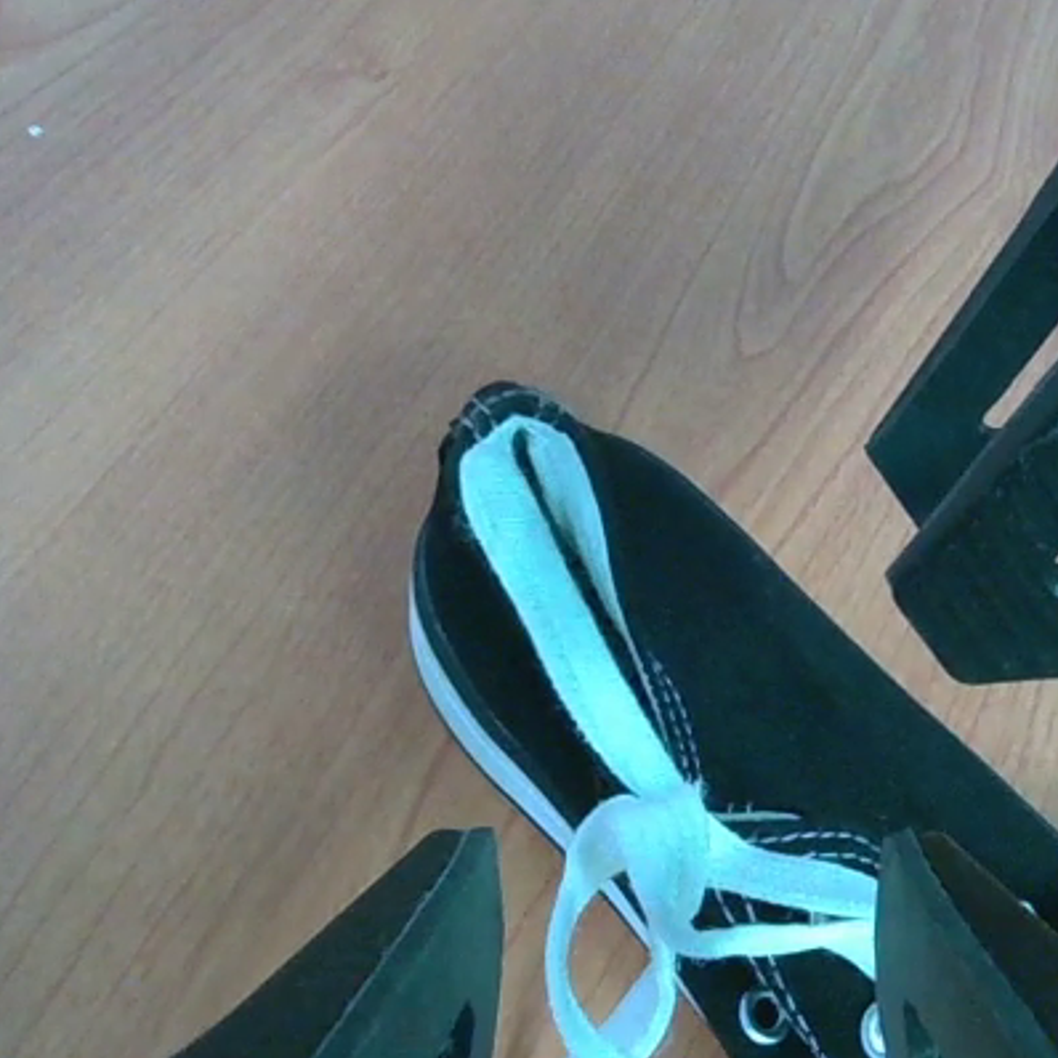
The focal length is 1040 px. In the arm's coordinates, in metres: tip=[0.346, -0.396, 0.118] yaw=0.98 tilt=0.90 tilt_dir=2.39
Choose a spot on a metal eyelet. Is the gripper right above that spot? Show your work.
Metal eyelet: at (761, 1016)
Spot straight below the gripper: (582, 963)
Gap right in the picture ~ 0.023 m
Gap up in the picture ~ -0.010 m
Picture right, in the arm's axes = (cos(yaw), sin(yaw)) = (cos(0.98), sin(0.98)) = (0.557, 0.830)
Picture up, in the arm's axes = (-sin(yaw), cos(yaw)) = (-0.830, 0.557)
Move = gap right * picture right + gap up * picture up = 0.023 * (0.557, 0.830) + (-0.010) * (-0.830, 0.557) = (0.021, 0.014) m
Target = tip + move = (0.346, -0.396) + (0.021, 0.014) = (0.367, -0.382) m
Distance to move = sqrt(0.021**2 + 0.014**2) = 0.025 m
Lined up (within 0.02 m)? 0.025 >= 0.02, so no
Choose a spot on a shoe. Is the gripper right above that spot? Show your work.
Shoe: at (721, 758)
Spot straight below the gripper: (582, 963)
Gap right in the picture ~ 0.020 m
Gap up in the picture ~ 0.030 m
Picture right, in the arm's axes = (cos(yaw), sin(yaw)) = (cos(0.98), sin(0.98)) = (0.557, 0.830)
Picture up, in the arm's axes = (-sin(yaw), cos(yaw)) = (-0.830, 0.557)
Move = gap right * picture right + gap up * picture up = 0.020 * (0.557, 0.830) + 0.030 * (-0.830, 0.557) = (-0.014, 0.033) m
Target = tip + move = (0.346, -0.396) + (-0.014, 0.033) = (0.332, -0.363) m
Distance to move = sqrt((-0.014)**2 + 0.033**2) = 0.036 m
Lined up (within 0.02 m)? 0.036 >= 0.02, so no
